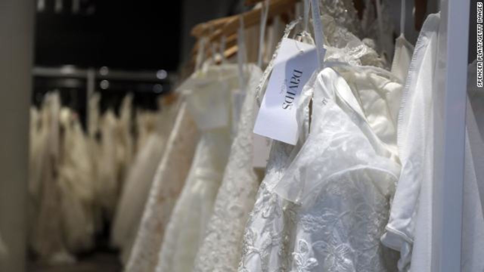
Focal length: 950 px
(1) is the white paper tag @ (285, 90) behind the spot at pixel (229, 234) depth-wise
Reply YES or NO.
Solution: NO.
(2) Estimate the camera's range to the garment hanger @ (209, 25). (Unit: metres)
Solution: 2.07 metres.
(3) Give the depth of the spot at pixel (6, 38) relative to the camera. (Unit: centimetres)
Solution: 219 centimetres.
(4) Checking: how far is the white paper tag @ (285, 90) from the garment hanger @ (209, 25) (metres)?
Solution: 0.66 metres.
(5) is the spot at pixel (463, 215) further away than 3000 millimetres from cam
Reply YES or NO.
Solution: NO.
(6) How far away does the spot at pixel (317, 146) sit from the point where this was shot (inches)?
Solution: 53 inches.
